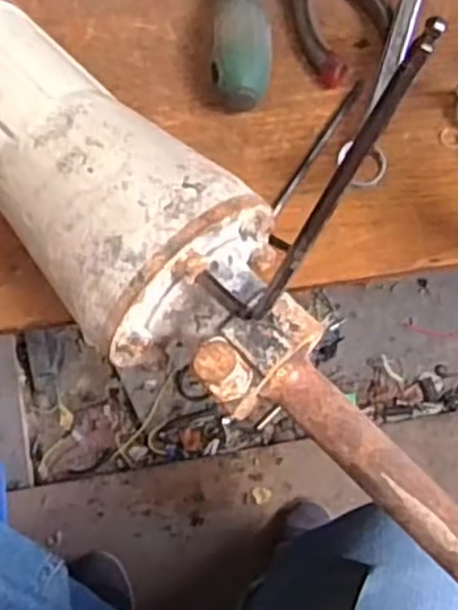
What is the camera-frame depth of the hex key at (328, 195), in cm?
24.5
